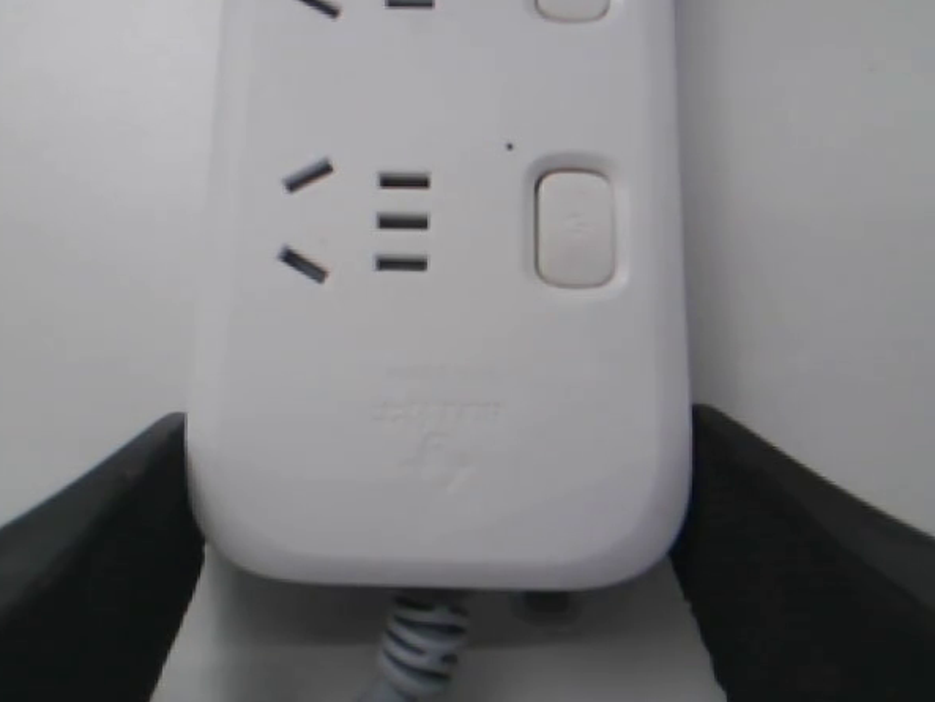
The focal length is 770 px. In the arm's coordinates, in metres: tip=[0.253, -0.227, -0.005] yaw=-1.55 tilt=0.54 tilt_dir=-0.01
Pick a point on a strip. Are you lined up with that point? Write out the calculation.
Strip: pixel (432, 341)
Going straight down, the gripper lands at: (440, 496)
Offset right in the image ≈ -0.002 m
Offset up in the image ≈ 0.021 m
Image right, in the arm's axes = (cos(yaw), sin(yaw)) = (cos(-1.55), sin(-1.55)) = (0.021, -1.000)
Image up, in the arm's axes = (-sin(yaw), cos(yaw)) = (1.000, 0.021)
Move = offset right × image right + offset up × image up = -0.002 × (0.021, -1.000) + 0.021 × (1.000, 0.021) = (0.021, 0.002) m
Target = tip + move = (0.253, -0.227) + (0.021, 0.002) = (0.274, -0.225) m
Distance to move = √(0.021² + 0.002²) = 0.021 m
Lined up (within 0.02 m)? 0.021 ≥ 0.02, so no
